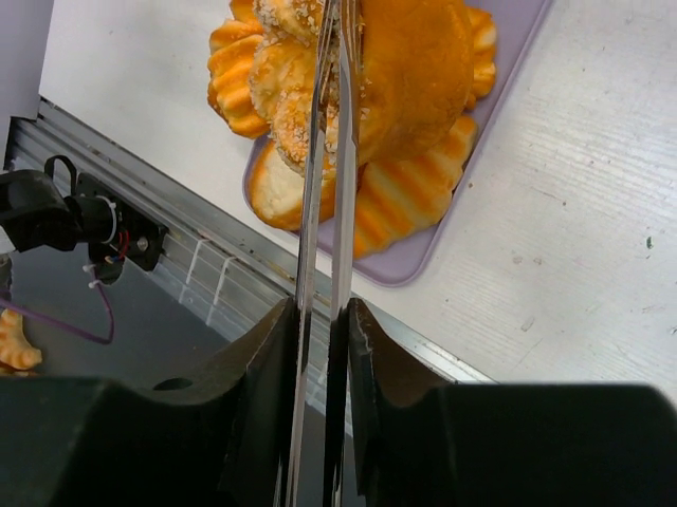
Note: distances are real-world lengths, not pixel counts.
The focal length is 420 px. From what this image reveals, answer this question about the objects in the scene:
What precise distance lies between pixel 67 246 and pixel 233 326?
234 millimetres

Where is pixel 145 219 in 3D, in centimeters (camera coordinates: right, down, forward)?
(-25.9, -5.4, 55.2)

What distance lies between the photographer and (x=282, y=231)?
0.447m

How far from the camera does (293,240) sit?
0.441m

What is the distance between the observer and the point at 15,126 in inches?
27.90

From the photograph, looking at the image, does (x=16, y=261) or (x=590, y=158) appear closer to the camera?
(x=590, y=158)

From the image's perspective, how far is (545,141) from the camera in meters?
0.320

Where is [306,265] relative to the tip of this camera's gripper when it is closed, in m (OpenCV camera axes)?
(-0.006, -0.014, 0.002)

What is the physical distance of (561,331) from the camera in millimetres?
325

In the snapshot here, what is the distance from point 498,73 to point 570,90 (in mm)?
55

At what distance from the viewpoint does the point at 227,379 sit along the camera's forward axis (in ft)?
0.243

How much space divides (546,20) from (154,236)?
1.601 feet

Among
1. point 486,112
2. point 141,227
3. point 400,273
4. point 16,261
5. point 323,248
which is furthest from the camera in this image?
point 16,261

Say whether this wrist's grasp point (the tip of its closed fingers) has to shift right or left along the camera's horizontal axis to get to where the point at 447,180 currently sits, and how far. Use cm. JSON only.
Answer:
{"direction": "right", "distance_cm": 9.3}

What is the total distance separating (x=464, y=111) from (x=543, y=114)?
2.36 inches

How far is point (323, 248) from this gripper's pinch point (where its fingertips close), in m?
0.264

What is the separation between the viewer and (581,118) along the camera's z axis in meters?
0.307

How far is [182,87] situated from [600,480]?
0.568m

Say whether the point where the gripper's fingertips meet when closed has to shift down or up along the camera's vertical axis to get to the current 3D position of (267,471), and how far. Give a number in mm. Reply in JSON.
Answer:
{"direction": "down", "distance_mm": 30}

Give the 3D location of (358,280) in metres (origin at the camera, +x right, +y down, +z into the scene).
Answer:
(0.019, 0.020, 0.407)

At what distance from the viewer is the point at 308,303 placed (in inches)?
6.03

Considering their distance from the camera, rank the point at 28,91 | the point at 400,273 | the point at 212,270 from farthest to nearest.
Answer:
the point at 28,91 > the point at 212,270 > the point at 400,273

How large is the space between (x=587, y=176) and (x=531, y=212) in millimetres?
46

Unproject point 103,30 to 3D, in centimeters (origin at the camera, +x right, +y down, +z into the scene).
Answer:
(-33.0, -32.2, 57.3)

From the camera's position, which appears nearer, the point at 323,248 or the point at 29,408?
the point at 29,408

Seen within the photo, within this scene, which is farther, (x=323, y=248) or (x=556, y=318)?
(x=323, y=248)

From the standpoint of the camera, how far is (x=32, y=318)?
2.389ft
